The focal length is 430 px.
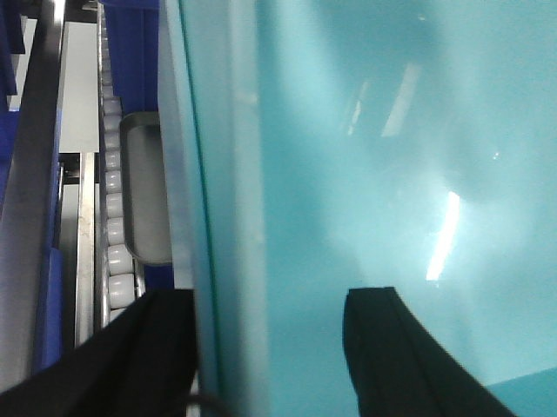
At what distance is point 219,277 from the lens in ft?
0.32

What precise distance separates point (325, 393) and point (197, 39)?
16.5cm

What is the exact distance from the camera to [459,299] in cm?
21.3

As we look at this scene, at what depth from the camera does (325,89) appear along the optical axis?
0.701 ft

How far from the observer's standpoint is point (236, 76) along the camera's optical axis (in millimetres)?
94

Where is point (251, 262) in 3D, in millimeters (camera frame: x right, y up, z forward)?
(-3, -15, 89)

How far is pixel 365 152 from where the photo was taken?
0.22 meters

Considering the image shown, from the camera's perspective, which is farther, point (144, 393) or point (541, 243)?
point (541, 243)

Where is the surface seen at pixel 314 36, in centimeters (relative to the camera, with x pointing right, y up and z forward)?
(2.3, 7.6, 21.4)

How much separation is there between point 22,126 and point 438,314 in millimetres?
467

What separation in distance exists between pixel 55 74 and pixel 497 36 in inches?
19.70

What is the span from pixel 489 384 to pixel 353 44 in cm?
18.0

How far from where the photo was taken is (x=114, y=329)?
88 millimetres

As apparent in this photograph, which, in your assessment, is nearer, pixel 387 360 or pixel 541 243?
pixel 387 360

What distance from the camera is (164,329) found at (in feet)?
0.30

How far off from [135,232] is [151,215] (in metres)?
0.03

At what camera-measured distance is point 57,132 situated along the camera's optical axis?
0.50m

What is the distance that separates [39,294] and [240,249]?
0.33m

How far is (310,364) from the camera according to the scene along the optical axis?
0.661 ft

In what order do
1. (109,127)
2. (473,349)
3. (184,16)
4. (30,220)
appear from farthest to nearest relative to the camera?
(109,127) > (30,220) > (473,349) > (184,16)

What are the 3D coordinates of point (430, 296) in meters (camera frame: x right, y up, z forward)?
(0.079, -0.052, 0.210)

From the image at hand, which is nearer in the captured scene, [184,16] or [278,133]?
[184,16]

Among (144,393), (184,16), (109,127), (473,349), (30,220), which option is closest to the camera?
(144,393)
